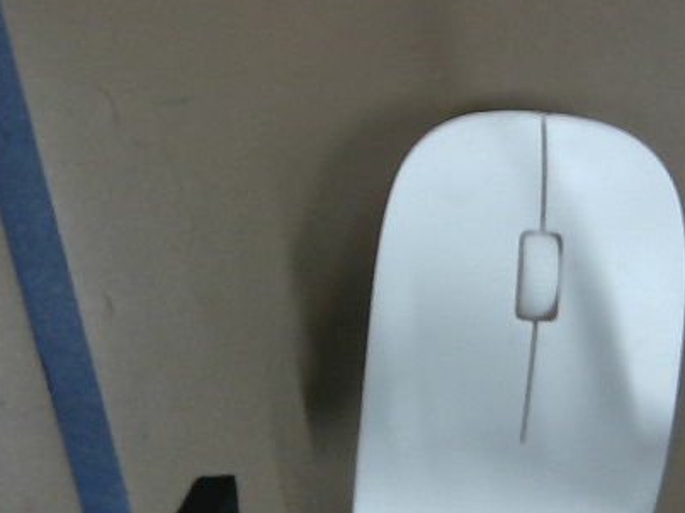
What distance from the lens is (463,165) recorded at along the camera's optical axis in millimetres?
135

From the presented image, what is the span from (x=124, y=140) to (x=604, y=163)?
8.8 centimetres

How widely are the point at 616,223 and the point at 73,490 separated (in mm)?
124

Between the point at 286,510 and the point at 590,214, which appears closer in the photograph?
the point at 590,214

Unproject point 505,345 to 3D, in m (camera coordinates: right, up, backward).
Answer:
(0.028, -0.016, -0.137)

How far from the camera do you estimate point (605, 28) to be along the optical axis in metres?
0.141

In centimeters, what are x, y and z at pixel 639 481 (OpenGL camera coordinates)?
(5.5, -4.2, -14.4)

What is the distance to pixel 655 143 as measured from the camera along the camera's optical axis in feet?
0.486

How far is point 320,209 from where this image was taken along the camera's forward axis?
0.155m

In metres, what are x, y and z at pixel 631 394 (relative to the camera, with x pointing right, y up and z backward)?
(0.052, -0.025, -0.140)

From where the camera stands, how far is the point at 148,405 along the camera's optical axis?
169mm

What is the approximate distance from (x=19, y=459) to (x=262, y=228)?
0.235 ft

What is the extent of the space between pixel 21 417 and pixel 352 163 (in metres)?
0.086

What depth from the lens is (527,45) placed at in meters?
0.143

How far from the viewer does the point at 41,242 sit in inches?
6.22

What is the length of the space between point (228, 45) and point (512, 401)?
8.2cm

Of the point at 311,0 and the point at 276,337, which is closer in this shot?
the point at 311,0

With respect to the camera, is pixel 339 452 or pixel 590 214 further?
pixel 339 452

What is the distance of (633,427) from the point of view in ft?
0.463

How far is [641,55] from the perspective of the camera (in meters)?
0.143
